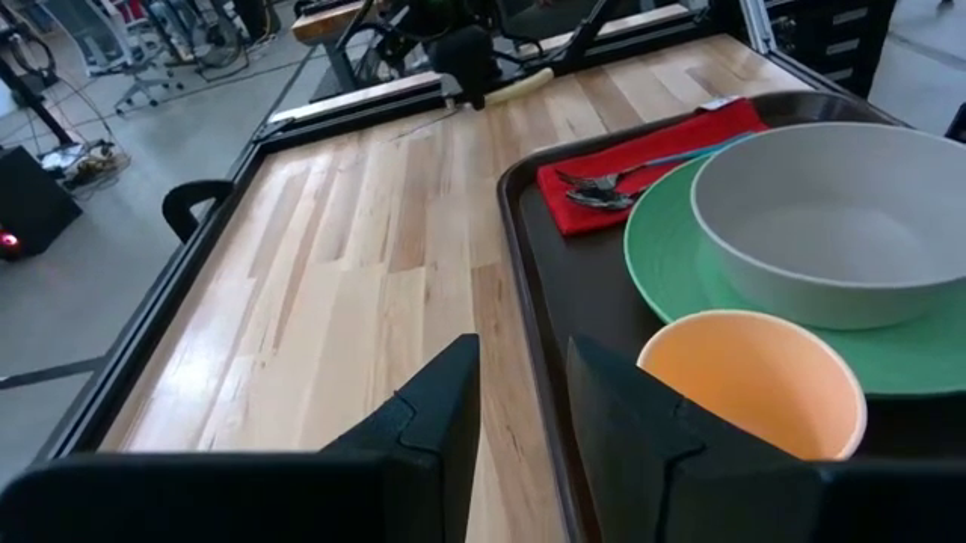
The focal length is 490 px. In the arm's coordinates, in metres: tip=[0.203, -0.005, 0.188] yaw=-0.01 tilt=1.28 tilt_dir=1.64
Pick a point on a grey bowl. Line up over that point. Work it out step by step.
Grey bowl: at (846, 211)
Spot straight below the gripper: below the image
Offset right in the image ≈ 0.225 m
Offset up in the image ≈ 0.242 m
Image right, in the arm's axes = (cos(yaw), sin(yaw)) = (cos(-0.01), sin(-0.01)) = (1.000, -0.010)
Image up, in the arm's axes = (-sin(yaw), cos(yaw)) = (0.010, 1.000)
Move = offset right × image right + offset up × image up = 0.225 × (1.000, -0.010) + 0.242 × (0.010, 1.000) = (0.227, 0.240) m
Target = tip + move = (0.203, -0.005) + (0.227, 0.240) = (0.430, 0.235) m
Length of the move = √(0.227² + 0.240²) = 0.330 m
Lined up before moving (within 0.02 m)? 0.330 ≥ 0.02, so no
